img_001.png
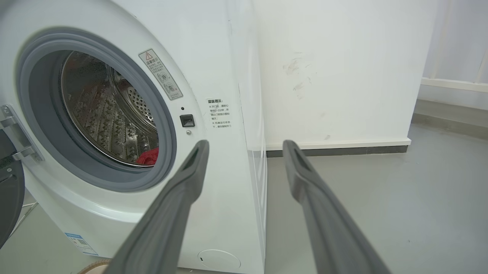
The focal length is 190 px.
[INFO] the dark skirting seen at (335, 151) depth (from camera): 37 inches
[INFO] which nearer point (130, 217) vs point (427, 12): point (130, 217)
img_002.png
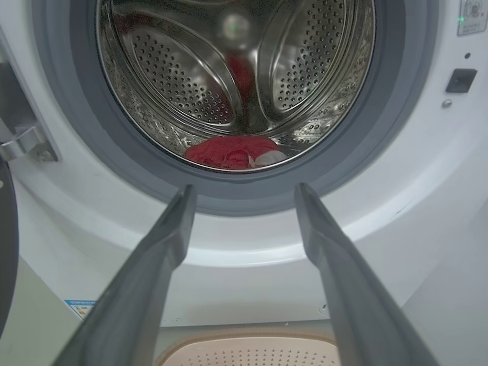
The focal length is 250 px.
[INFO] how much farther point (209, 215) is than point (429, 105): 3 inches
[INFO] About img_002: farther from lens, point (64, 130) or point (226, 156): point (226, 156)
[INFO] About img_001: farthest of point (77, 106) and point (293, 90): point (293, 90)
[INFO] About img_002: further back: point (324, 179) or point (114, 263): point (114, 263)
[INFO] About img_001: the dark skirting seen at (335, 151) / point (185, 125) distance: 33 inches
